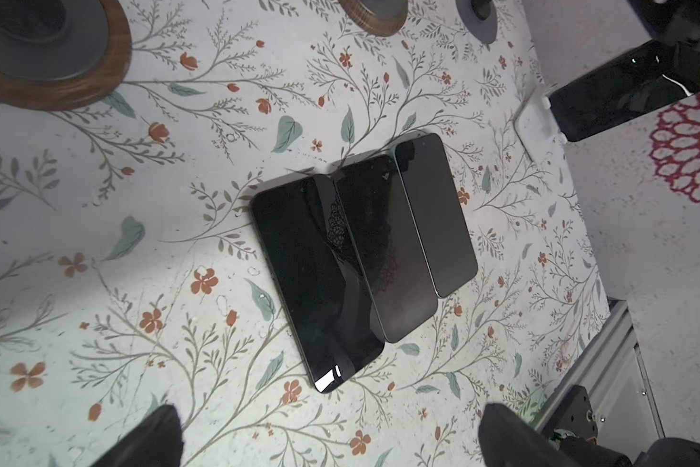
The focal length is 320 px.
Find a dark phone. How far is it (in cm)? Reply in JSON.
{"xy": [370, 190], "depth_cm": 27.7}
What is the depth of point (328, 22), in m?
0.28
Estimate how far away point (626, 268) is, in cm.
52.4
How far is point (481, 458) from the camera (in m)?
0.32
